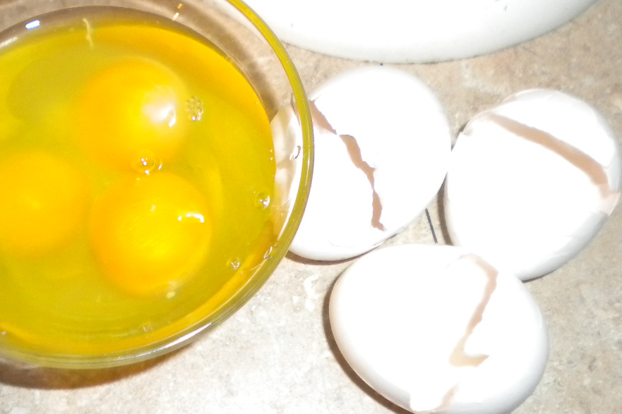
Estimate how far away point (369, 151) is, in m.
0.258
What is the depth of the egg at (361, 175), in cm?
28.0
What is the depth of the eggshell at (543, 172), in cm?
27.9
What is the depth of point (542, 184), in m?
0.257
